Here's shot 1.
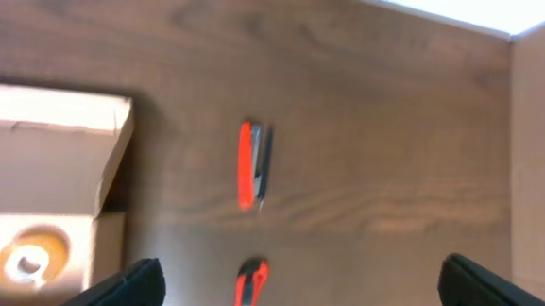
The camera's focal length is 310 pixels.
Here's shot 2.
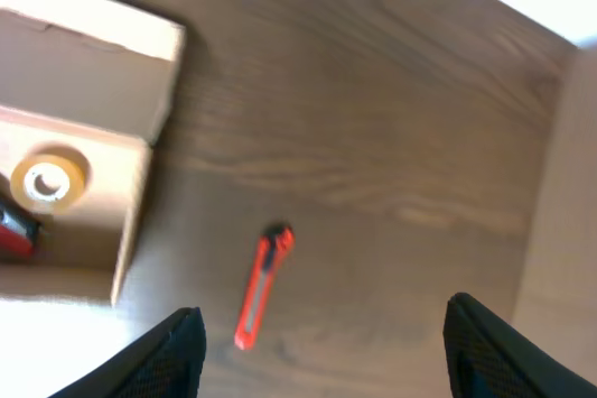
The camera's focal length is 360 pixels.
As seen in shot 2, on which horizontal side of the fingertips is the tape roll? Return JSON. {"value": "left"}
